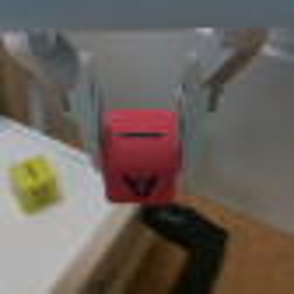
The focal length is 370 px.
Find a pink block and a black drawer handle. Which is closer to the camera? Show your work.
Pink block: at (141, 162), depth ~ 18.2 cm
Black drawer handle: at (190, 232), depth ~ 31.7 cm
Comparison: 18.2 < 31.7
Closer: pink block
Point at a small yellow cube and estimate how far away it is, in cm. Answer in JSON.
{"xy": [29, 183], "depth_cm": 34.1}
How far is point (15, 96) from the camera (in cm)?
51.9
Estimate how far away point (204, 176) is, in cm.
51.5
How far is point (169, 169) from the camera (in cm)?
18.3
